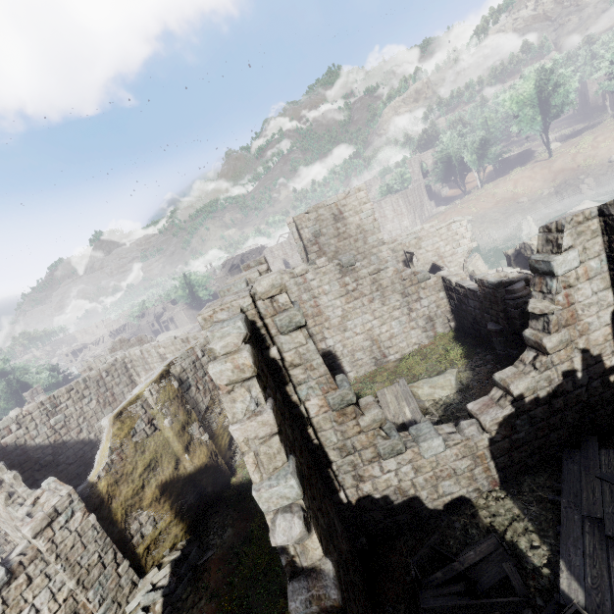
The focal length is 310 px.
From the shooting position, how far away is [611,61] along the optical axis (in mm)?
43355

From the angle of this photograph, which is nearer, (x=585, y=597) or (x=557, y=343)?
(x=585, y=597)

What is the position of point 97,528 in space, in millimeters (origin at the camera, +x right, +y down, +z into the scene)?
(-6753, 7122, 10110)

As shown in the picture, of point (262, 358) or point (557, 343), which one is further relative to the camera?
point (557, 343)

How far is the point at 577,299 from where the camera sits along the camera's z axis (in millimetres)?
8092

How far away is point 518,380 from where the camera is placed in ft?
28.0

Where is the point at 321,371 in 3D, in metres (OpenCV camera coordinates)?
(0.35, 1.60, 7.86)

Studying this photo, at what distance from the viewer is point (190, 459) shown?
1336cm

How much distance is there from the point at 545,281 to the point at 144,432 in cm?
1432

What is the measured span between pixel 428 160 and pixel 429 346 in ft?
211

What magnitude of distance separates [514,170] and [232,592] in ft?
209

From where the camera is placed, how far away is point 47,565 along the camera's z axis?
9.15 metres

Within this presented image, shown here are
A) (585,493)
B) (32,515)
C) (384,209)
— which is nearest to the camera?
(585,493)

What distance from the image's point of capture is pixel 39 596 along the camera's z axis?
29.2 feet

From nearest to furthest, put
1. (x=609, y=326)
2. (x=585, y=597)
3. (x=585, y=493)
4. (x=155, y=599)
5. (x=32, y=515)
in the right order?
(x=585, y=597) < (x=585, y=493) < (x=609, y=326) < (x=32, y=515) < (x=155, y=599)

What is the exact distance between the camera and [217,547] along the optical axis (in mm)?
11701

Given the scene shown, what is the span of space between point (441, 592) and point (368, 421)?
396cm

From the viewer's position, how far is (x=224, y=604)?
9.55 m

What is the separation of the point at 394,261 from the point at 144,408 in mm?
17851

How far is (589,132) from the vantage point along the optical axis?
151 feet

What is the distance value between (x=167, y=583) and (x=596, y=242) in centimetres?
1672

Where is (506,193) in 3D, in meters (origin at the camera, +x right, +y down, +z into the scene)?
(29.51, -16.78, 46.61)

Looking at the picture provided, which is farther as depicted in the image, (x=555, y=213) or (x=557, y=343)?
(x=555, y=213)
